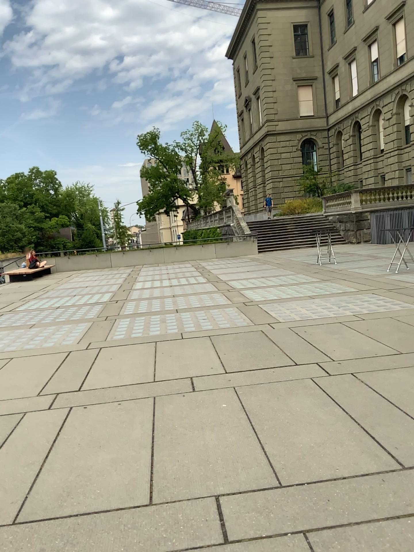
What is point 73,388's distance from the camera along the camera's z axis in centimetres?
457

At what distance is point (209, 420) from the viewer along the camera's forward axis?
357cm

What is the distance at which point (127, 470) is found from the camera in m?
2.93

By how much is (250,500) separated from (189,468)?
0.52 meters

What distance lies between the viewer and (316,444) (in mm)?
3057

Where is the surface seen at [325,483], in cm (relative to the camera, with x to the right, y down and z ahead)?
(67, 118, 260)

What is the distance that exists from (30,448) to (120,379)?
1470mm

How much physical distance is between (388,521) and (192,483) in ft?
3.56

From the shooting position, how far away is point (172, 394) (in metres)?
4.20

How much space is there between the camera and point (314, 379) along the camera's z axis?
4273mm

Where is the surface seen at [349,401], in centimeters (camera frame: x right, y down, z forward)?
(115, 103, 373)

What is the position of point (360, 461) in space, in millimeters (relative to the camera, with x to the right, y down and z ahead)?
(930, 1143, 2801)

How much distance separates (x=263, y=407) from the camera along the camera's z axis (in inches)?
147

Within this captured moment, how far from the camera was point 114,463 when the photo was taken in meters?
3.02

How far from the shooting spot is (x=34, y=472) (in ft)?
9.80
